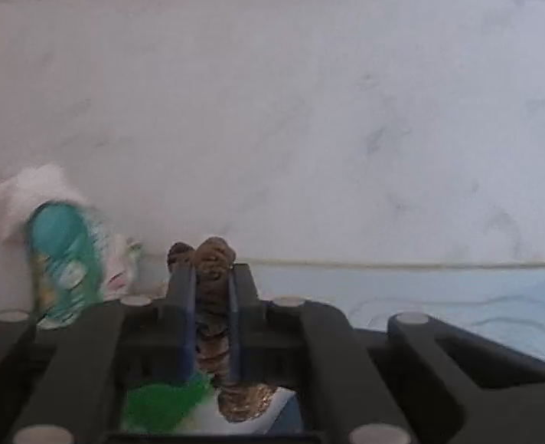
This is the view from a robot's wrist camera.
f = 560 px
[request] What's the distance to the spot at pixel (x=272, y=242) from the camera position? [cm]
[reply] About 32.3 cm from the camera.
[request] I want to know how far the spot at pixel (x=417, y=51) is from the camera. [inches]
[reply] I'd say 16.4 in.
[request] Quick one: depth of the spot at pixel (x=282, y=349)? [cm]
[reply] It's about 9.9 cm away.
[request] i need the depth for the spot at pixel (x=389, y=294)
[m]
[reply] 0.297 m or so.
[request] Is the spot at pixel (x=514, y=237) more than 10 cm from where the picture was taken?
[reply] yes
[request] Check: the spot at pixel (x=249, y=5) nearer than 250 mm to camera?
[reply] no
